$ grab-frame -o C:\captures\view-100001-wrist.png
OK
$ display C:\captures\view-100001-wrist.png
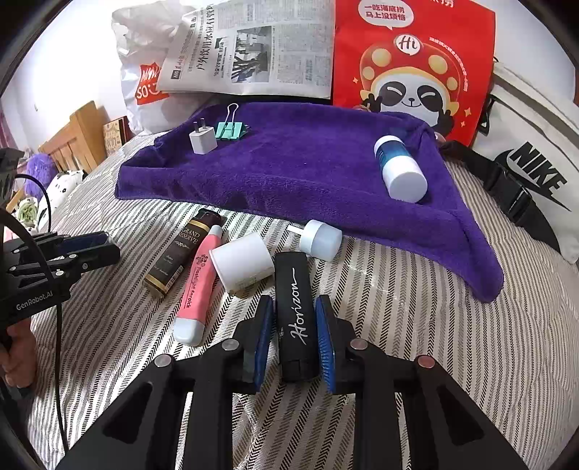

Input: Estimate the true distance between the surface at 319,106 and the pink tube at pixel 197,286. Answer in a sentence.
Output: I'd say 28.0 cm.
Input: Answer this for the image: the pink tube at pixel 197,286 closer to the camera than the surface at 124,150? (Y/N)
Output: Y
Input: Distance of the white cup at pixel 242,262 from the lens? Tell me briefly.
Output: 11.7 cm.
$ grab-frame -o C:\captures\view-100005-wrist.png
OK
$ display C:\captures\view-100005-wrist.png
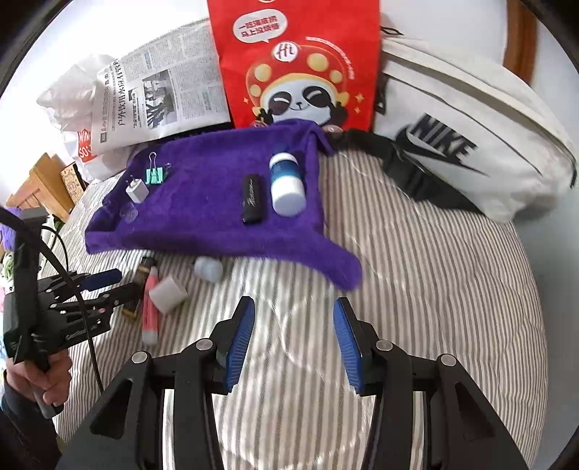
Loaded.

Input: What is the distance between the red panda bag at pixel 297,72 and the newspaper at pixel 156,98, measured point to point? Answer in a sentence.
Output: The distance is about 24.6 cm.
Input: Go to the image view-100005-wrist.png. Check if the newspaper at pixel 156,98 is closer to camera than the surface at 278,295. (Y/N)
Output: N
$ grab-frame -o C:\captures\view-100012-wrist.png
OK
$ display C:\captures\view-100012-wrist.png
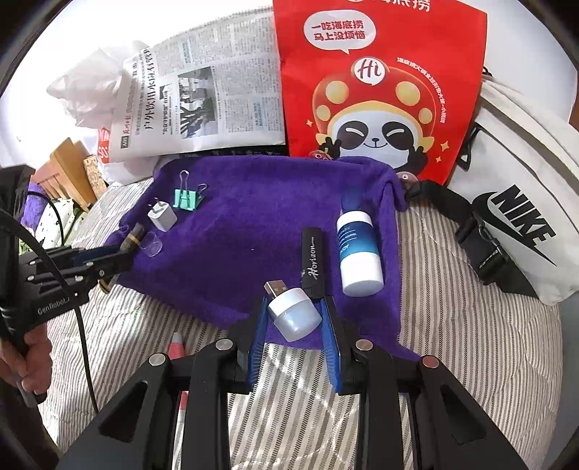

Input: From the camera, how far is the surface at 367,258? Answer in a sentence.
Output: It's roughly 17.6 cm from the lens.
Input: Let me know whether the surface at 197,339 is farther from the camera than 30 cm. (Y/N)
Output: N
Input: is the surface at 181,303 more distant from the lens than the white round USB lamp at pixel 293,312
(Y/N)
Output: Y
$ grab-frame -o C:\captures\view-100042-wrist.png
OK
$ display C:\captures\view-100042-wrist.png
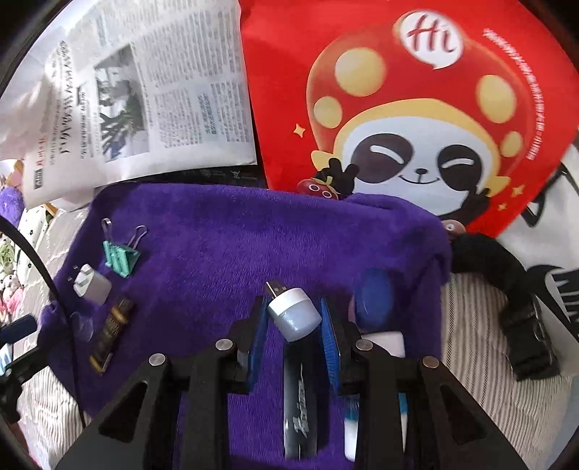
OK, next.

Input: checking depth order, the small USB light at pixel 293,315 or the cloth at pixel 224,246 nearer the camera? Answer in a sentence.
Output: The small USB light is nearer the lens.
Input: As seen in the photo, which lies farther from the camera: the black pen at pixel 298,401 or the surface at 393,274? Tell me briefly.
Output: Farther: the surface at 393,274
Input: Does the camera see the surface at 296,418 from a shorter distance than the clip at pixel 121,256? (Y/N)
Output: Y
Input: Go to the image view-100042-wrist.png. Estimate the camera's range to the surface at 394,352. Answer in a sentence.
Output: It's 9.8 cm away.
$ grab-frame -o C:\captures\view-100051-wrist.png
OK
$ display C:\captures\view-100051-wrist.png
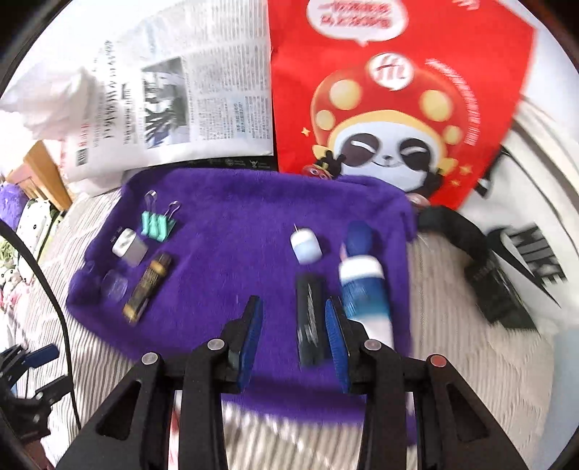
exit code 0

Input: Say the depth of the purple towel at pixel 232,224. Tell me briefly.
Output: Roughly 22.8 cm from the viewpoint.
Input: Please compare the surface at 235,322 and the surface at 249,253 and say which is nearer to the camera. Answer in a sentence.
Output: That would be the surface at 235,322.
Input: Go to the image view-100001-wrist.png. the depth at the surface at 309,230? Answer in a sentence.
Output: The camera is 13.5 cm from the surface at 309,230.
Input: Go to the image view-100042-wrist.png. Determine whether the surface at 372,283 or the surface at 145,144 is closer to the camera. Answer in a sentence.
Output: That's the surface at 372,283.
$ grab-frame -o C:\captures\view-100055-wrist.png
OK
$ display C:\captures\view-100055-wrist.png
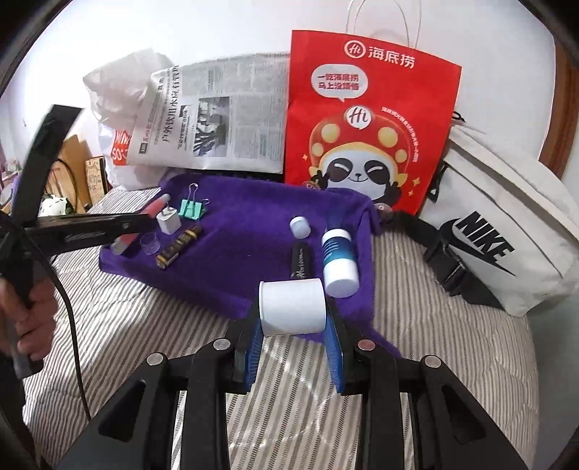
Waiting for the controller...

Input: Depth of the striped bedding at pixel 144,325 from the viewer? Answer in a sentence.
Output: That's 19.5 cm.
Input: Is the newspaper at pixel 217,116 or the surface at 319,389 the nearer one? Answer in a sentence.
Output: The surface at 319,389 is nearer.
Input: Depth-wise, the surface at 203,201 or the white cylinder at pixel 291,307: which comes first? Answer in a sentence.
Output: That would be the white cylinder at pixel 291,307.
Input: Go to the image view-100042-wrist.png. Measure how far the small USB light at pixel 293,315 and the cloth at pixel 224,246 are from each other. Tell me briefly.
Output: About 9.3 cm.
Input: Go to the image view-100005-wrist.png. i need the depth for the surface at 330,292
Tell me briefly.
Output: Somewhere near 19.7 cm.
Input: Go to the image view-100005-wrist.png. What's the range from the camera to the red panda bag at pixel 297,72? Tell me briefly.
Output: Close to 24.2 cm.
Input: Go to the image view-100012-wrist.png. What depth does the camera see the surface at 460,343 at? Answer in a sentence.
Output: That's 15.4 cm.
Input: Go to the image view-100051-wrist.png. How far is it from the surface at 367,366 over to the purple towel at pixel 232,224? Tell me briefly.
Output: Best guess: 19.5 cm.
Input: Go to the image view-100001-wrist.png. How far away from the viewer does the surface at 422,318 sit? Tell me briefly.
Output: 11.6 cm from the camera.
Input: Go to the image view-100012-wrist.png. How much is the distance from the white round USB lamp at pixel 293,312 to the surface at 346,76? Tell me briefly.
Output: Close to 23.5 cm.
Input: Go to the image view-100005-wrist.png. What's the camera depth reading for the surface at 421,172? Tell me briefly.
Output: Approximately 22.6 cm.
